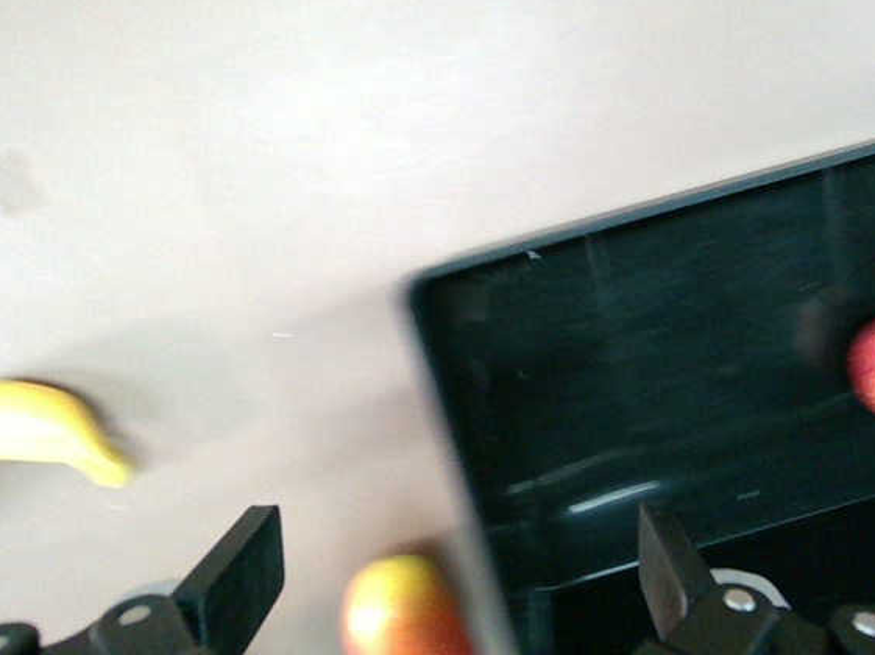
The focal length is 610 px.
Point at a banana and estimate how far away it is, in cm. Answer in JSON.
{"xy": [46, 424], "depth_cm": 31.4}
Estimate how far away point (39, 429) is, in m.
0.31
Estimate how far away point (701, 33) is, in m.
0.33
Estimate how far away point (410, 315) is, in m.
0.34
